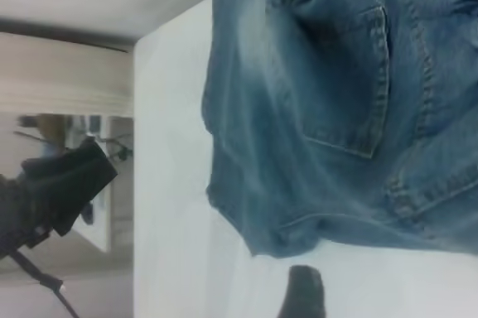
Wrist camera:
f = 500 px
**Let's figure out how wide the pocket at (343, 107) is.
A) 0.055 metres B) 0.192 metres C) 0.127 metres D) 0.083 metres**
A) 0.055 metres

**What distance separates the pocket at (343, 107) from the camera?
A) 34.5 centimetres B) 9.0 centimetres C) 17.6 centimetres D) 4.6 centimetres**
A) 34.5 centimetres

